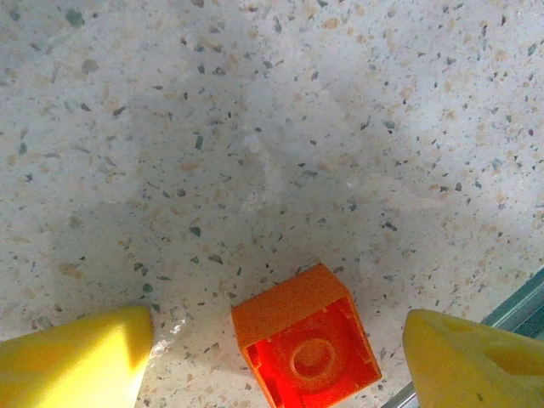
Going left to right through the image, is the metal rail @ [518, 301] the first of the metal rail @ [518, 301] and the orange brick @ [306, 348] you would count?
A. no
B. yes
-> A.
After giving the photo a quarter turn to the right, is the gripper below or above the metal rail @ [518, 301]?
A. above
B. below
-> A.
